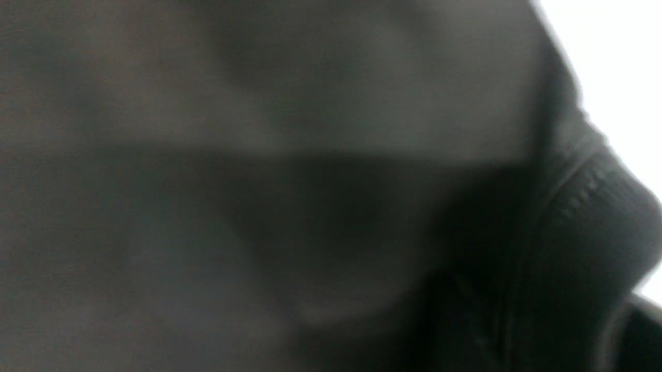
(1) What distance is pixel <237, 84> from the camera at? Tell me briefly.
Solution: The estimated depth of pixel <237, 84> from the camera is 130 millimeters.
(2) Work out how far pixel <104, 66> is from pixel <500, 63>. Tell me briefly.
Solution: The real-world distance between pixel <104, 66> and pixel <500, 63> is approximately 108 millimeters.
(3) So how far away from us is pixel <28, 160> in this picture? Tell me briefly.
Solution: From the lens, pixel <28, 160> is about 130 millimeters away.
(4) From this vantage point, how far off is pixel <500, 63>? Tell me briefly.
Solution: The depth of pixel <500, 63> is 129 millimeters.
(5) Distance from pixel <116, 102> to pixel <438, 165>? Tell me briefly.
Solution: A string stretched from pixel <438, 165> to pixel <116, 102> would measure 91 millimeters.
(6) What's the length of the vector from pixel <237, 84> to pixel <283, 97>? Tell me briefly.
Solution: The Euclidean distance from pixel <237, 84> to pixel <283, 97> measures 13 millimeters.
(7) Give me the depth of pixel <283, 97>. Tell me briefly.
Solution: The camera sees pixel <283, 97> at a depth of 131 millimeters.
